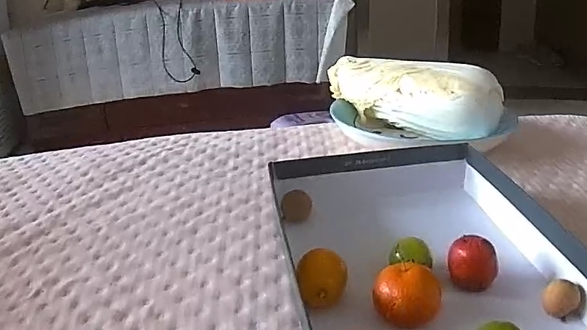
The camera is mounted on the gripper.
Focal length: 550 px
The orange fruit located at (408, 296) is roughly 3.9 centimetres across.
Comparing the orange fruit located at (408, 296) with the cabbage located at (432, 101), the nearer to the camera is the orange fruit.
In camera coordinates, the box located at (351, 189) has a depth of 44.6 centimetres.
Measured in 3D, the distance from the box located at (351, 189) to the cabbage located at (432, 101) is 15.4 centimetres.
